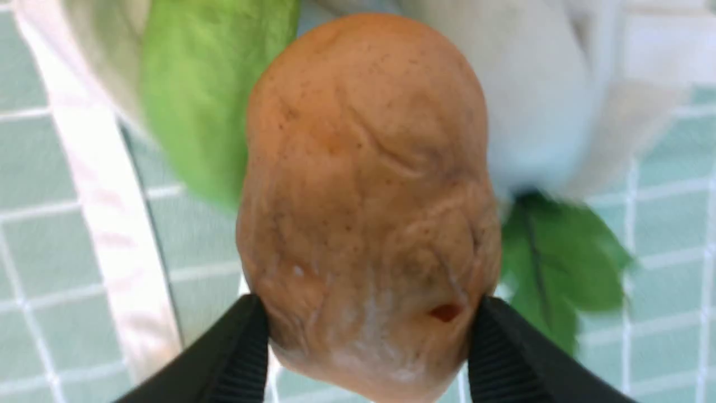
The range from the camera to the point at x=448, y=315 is 103 millimetres.
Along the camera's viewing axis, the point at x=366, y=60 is 97 millimetres out.
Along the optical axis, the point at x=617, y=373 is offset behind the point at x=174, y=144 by 123 millimetres.
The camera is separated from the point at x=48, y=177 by 203 millimetres.
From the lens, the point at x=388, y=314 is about 98 millimetres away.
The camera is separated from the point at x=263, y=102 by 104 millimetres.
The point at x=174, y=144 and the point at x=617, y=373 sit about 259 millimetres from each other.
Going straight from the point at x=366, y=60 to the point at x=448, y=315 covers 53 millimetres.
